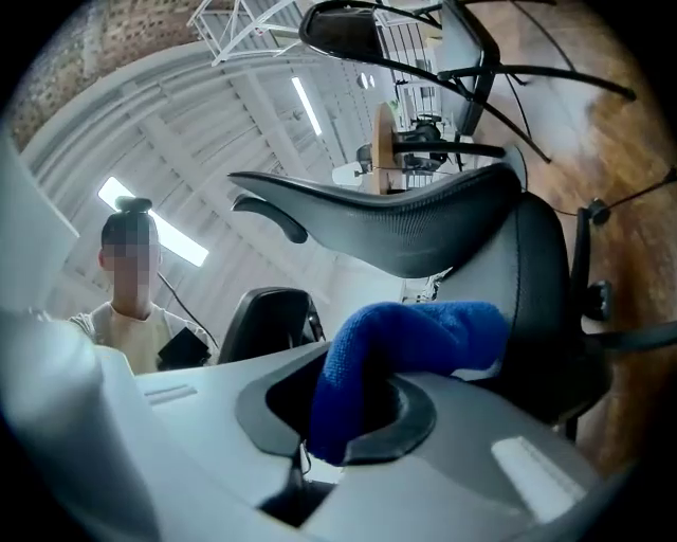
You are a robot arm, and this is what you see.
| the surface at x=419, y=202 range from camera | 0.5 ft |
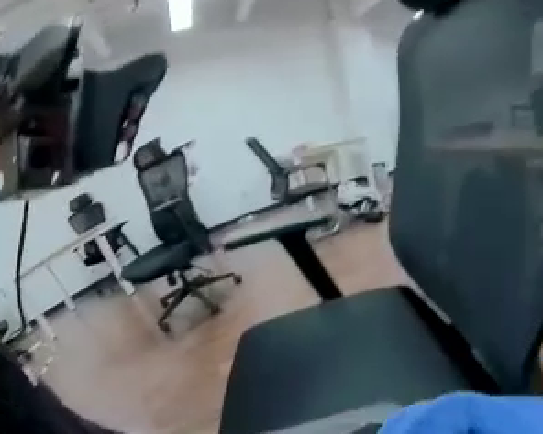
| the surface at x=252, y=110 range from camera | 13.1 ft |
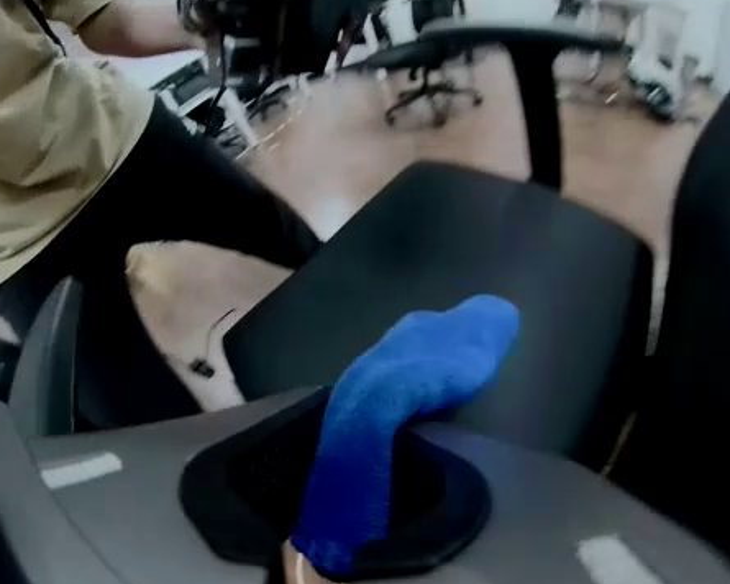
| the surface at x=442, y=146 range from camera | 3.9 ft |
